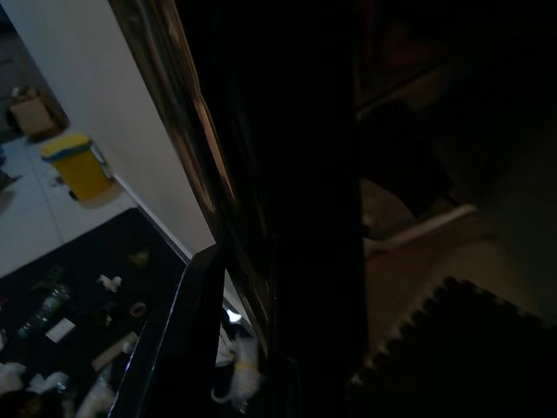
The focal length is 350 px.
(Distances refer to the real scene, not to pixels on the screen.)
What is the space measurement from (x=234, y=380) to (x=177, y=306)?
85.7 cm

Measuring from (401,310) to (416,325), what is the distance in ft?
0.188

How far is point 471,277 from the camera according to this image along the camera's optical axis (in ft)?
2.804

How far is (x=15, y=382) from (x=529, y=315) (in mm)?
1345

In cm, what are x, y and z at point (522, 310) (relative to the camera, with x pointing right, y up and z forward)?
(58.6, -25.2, 83.2)

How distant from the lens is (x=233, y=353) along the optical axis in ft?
2.959

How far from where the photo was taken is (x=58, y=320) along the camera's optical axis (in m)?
1.166

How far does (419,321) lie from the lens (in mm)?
901

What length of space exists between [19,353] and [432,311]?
122.2 centimetres

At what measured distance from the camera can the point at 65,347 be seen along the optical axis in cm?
107.0

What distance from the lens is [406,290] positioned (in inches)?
34.61

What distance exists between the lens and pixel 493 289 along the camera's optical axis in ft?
2.756

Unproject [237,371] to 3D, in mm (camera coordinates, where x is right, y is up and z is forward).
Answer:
(-97, -402, 845)

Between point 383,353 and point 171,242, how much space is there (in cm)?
82.1

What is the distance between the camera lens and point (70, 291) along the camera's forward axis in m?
1.255

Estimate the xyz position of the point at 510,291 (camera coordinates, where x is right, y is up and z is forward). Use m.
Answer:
(0.553, -0.205, 0.826)

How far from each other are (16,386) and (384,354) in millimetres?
989

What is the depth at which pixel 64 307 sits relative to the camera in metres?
1.205
